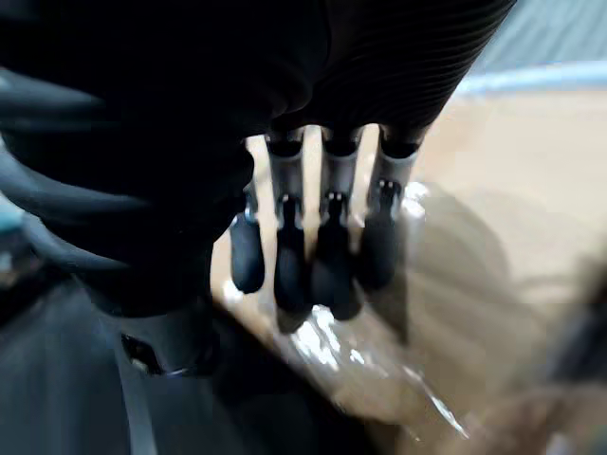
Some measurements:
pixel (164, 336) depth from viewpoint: 7.9 centimeters
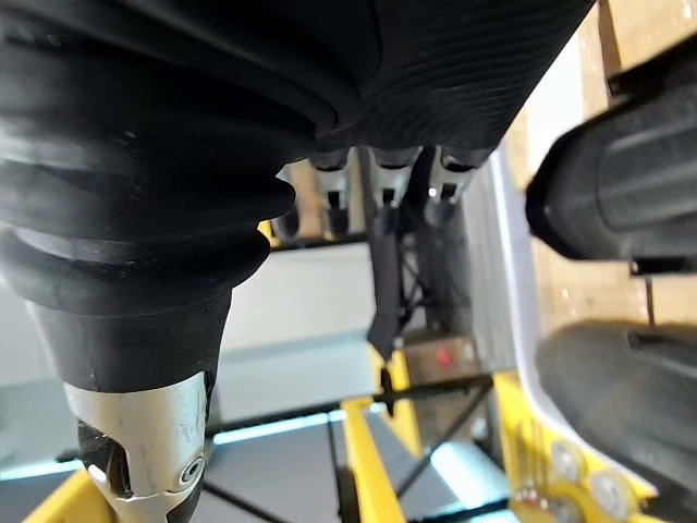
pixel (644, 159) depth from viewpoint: 19.6 centimeters
